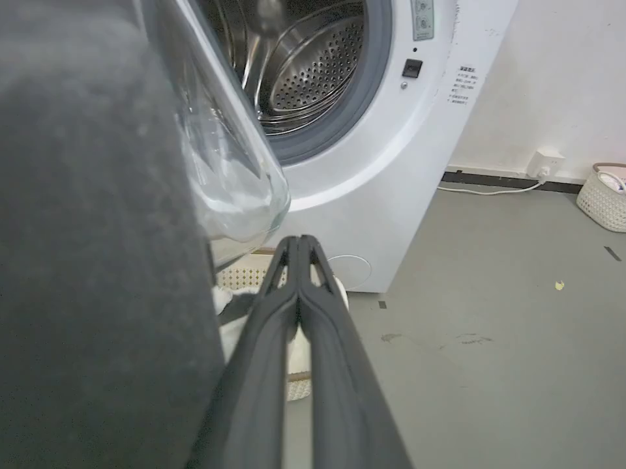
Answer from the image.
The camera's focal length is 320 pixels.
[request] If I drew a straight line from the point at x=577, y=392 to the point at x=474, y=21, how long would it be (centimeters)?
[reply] 70.8 cm
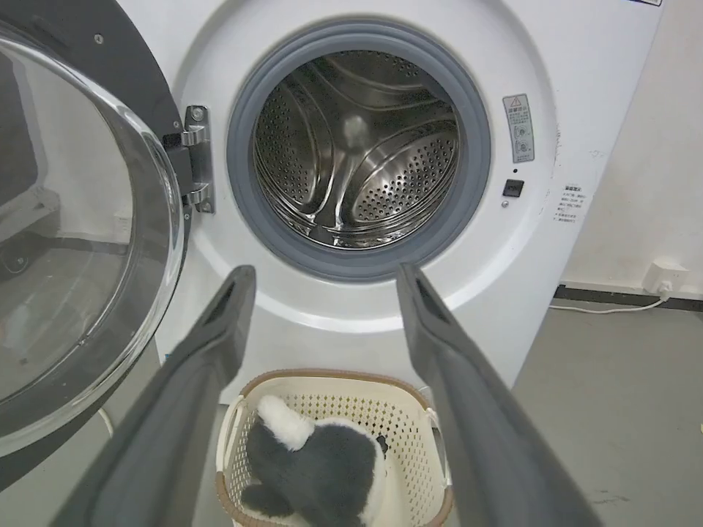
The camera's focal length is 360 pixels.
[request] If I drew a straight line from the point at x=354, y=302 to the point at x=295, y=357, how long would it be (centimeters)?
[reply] 14.1 cm
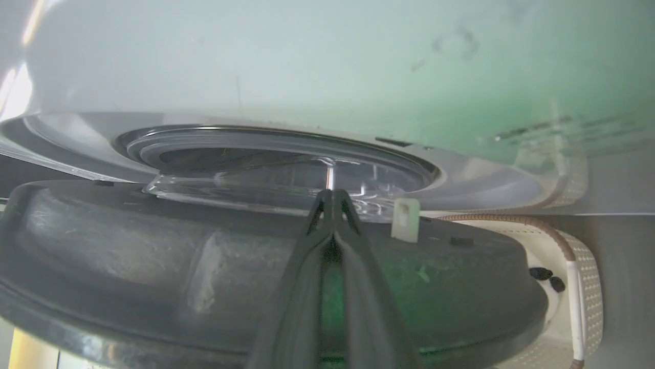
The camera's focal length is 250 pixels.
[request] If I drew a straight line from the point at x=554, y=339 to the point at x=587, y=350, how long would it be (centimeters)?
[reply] 12.8 cm
